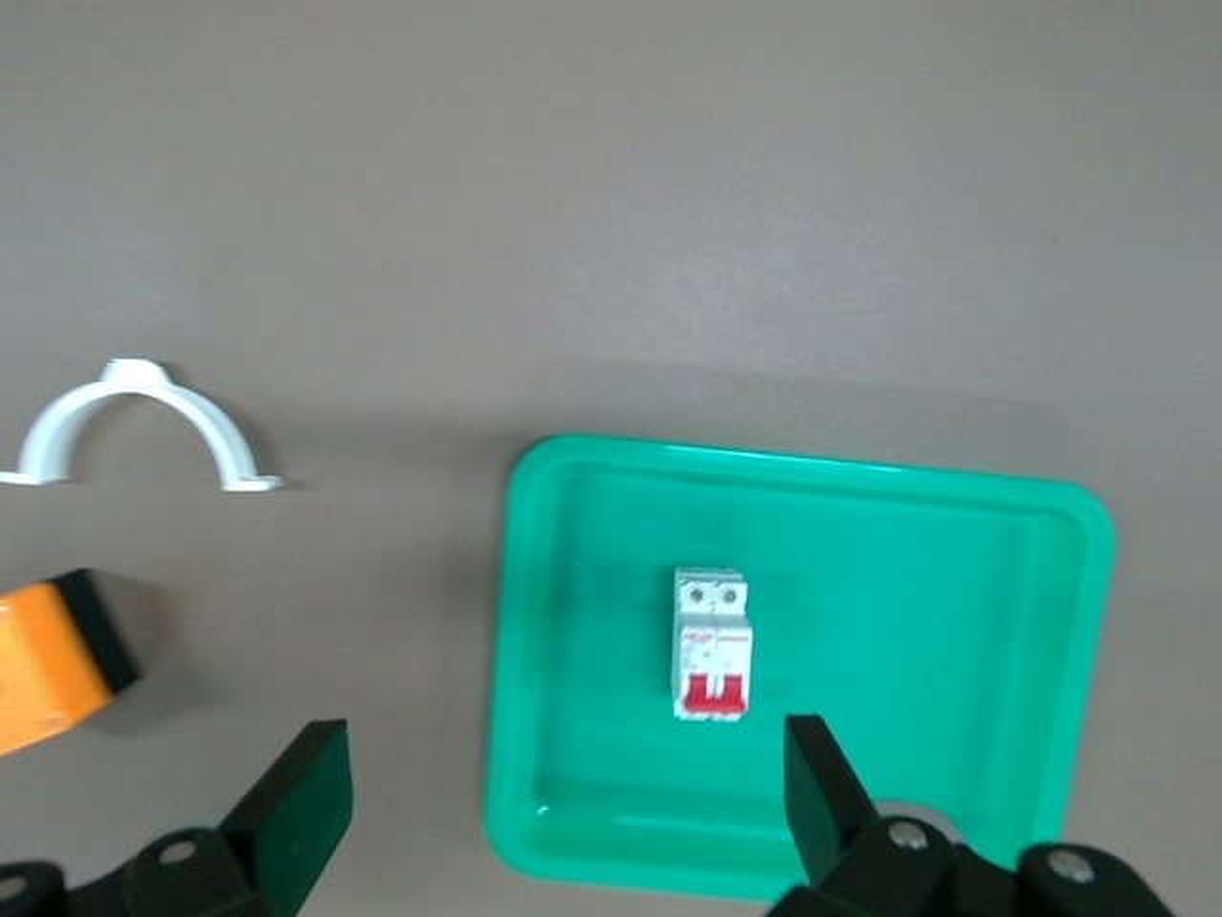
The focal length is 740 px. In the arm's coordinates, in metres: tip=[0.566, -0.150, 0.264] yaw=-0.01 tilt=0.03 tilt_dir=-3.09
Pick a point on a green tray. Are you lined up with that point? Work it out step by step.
Green tray: pixel (571, 763)
Spot straight below the gripper: (606, 509)
Error right in the picture ≈ -0.023 m
Error up in the picture ≈ -0.158 m
Picture right, in the arm's axes = (cos(yaw), sin(yaw)) = (cos(-0.01), sin(-0.01)) = (1.000, -0.010)
Picture up, in the arm's axes = (-sin(yaw), cos(yaw)) = (0.010, 1.000)
Move = error right × picture right + error up × picture up = -0.023 × (1.000, -0.010) + (-0.158) × (0.010, 1.000) = (-0.025, -0.158) m
New position = tip + move = (0.566, -0.150) + (-0.025, -0.158) = (0.541, -0.308) m
Distance to move = √((-0.025)² + (-0.158)²) = 0.160 m
Lined up (within 0.02 m)? 0.160 ≥ 0.02, so no
